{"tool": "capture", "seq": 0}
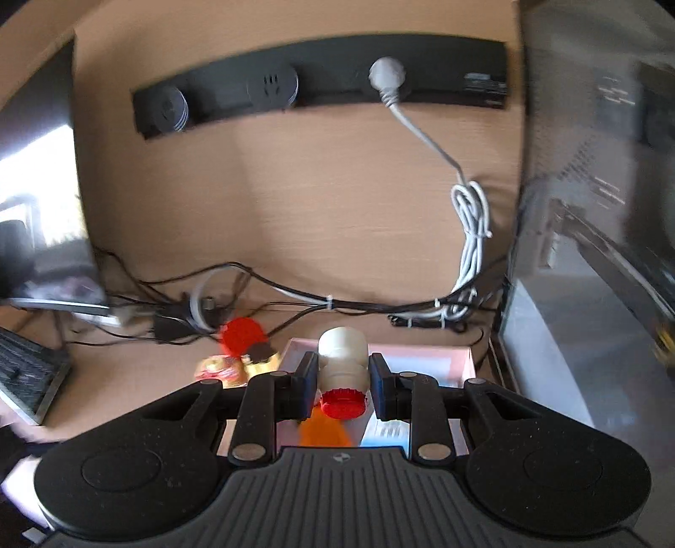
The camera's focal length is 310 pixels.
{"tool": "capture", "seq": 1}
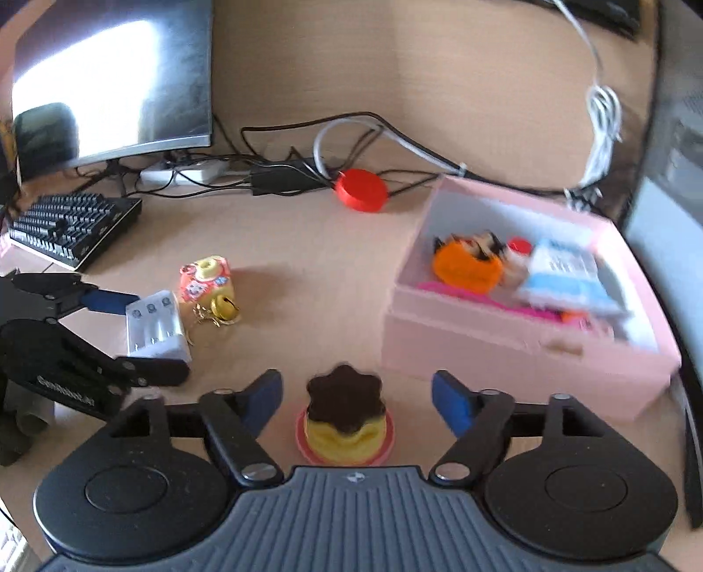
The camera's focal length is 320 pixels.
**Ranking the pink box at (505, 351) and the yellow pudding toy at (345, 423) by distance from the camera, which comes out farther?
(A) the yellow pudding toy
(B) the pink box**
B

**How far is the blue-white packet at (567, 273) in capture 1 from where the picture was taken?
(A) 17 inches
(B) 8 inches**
B

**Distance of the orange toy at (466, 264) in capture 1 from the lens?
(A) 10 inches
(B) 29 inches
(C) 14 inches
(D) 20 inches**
A

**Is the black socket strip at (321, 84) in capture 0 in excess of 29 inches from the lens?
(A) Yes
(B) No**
B

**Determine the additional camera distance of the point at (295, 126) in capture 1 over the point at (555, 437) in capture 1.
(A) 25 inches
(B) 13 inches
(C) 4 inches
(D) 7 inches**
B

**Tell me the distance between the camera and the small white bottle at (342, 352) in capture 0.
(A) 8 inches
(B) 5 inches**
B

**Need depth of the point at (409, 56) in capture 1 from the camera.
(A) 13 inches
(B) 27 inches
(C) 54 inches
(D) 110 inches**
A

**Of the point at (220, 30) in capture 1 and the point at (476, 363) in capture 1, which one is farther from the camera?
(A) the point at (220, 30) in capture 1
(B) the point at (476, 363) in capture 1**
A

